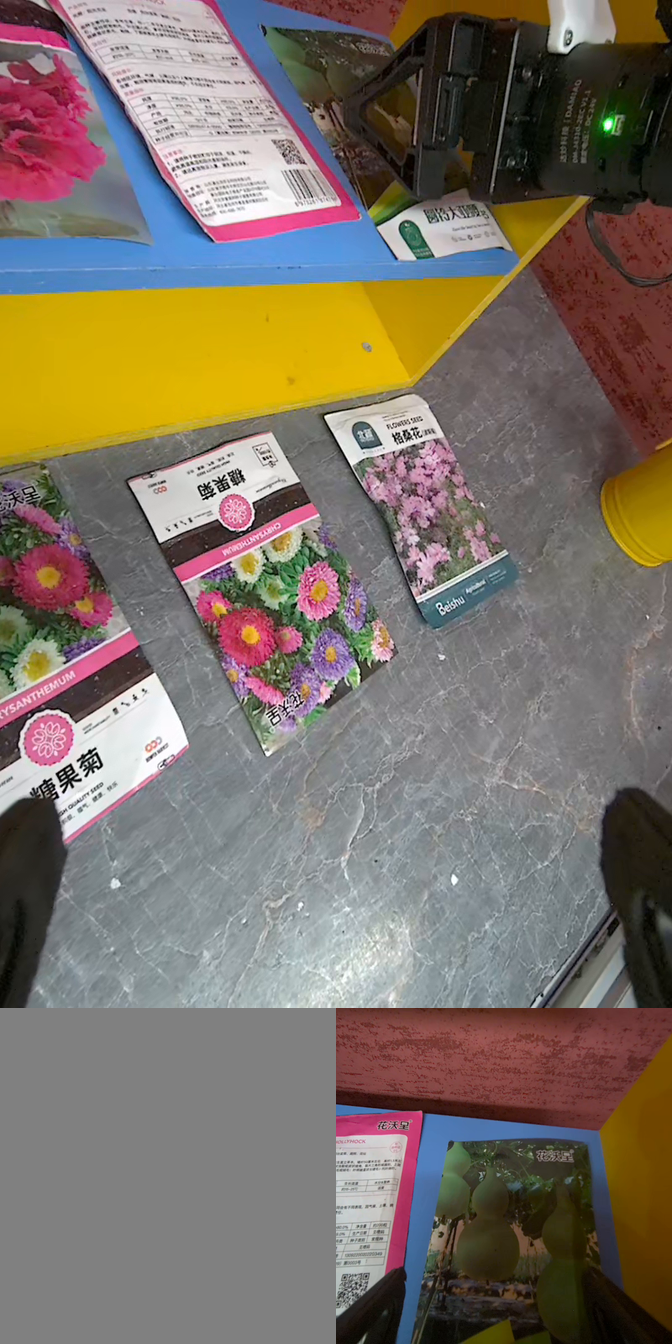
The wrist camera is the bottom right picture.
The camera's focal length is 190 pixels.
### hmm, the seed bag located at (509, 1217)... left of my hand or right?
Right

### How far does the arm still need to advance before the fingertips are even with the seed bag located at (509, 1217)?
39 millimetres

